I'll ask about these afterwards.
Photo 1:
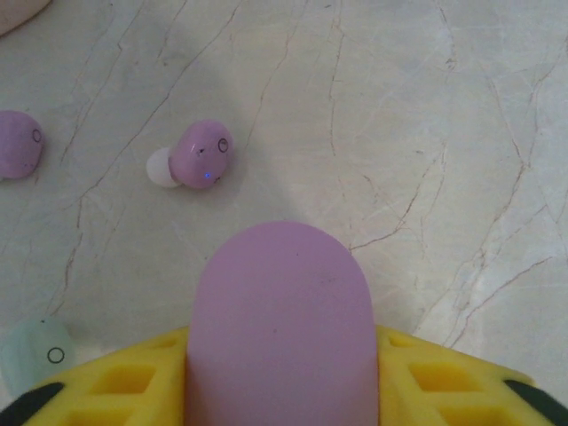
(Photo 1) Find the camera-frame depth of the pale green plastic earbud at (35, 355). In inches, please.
About 3.4 in.
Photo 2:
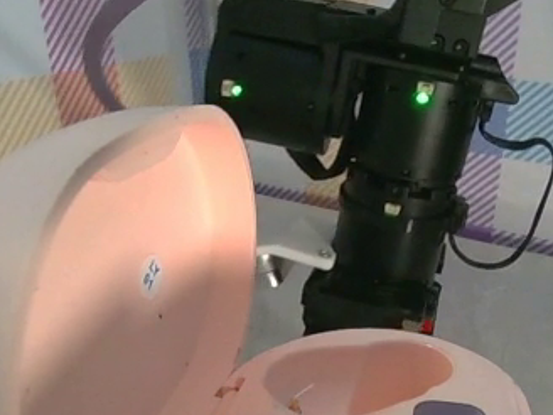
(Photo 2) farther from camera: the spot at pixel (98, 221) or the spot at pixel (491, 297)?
The spot at pixel (491, 297) lies farther out.
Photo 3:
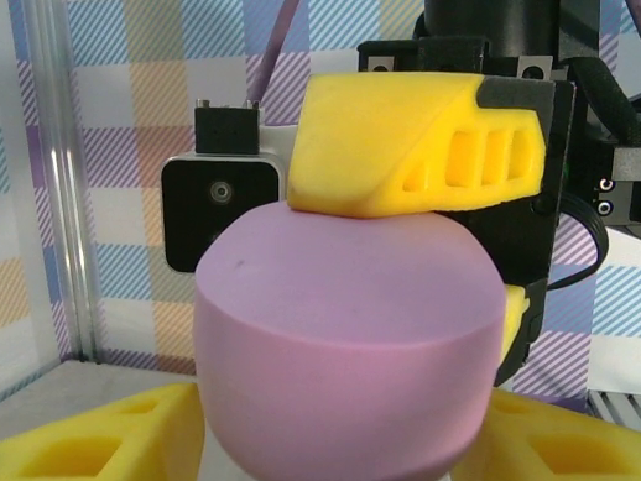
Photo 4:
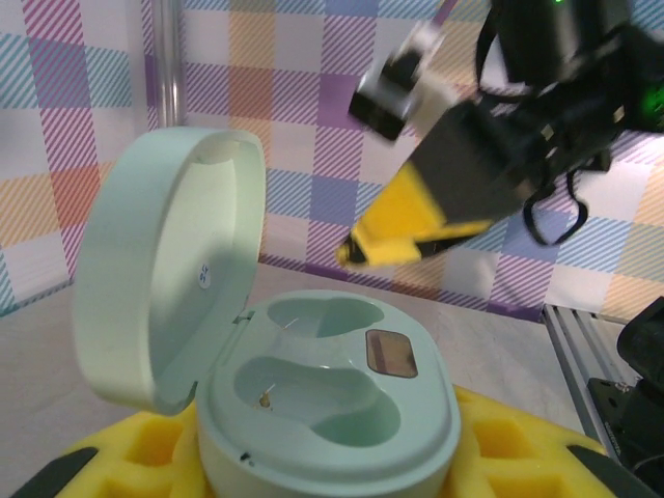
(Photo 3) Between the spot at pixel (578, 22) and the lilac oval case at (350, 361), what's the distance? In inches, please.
They're about 8.3 in apart.
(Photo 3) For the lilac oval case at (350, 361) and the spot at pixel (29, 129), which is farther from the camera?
the spot at pixel (29, 129)
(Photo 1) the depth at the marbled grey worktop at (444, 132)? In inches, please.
Maybe 4.5 in.
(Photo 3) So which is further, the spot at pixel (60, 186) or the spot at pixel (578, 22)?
The farther one is the spot at pixel (60, 186).
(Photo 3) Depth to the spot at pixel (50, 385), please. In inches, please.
About 25.7 in.
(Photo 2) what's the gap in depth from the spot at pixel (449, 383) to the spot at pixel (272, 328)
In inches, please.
Looks like 18.4 in.
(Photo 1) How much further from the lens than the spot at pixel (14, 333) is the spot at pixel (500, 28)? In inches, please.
The spot at pixel (500, 28) is 1.4 in farther back.
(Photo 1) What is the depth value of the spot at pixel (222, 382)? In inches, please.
Roughly 2.7 in.
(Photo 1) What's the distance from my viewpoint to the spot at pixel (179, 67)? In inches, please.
Looks like 5.0 in.
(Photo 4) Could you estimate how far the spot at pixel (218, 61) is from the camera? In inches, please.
That's 29.3 in.
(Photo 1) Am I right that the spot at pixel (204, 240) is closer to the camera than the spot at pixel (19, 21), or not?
yes
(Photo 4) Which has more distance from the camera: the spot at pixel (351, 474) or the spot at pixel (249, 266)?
The spot at pixel (249, 266), it's more distant.
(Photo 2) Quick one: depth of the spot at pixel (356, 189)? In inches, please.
The spot at pixel (356, 189) sits about 12.6 in away.
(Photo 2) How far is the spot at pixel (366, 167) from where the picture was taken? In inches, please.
It's 12.4 in away.
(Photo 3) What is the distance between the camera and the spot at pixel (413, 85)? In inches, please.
About 3.3 in from the camera.
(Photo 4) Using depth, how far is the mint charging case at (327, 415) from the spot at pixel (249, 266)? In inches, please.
The distance is about 1.7 in.
